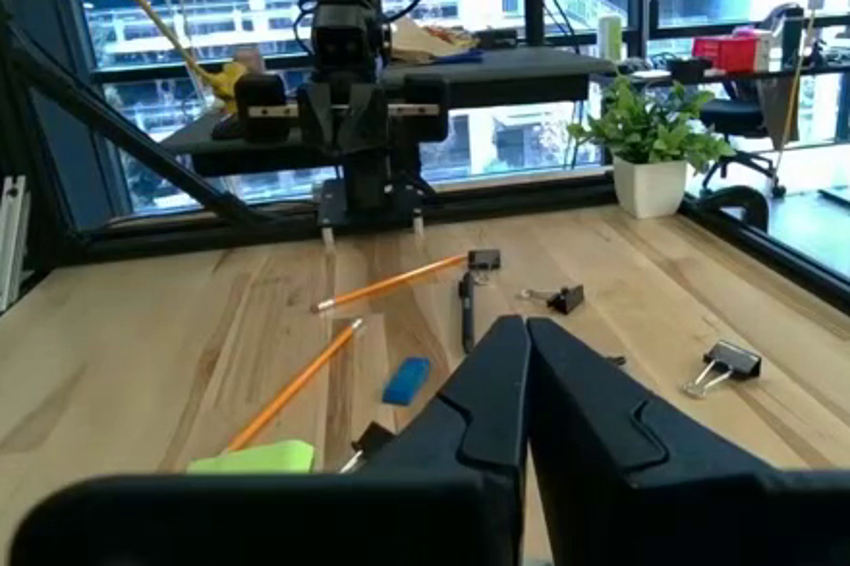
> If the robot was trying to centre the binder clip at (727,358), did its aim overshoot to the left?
Yes
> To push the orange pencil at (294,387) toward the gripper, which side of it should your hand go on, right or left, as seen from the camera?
Left
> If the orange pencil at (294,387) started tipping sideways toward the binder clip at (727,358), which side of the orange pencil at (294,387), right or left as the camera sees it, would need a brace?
Right
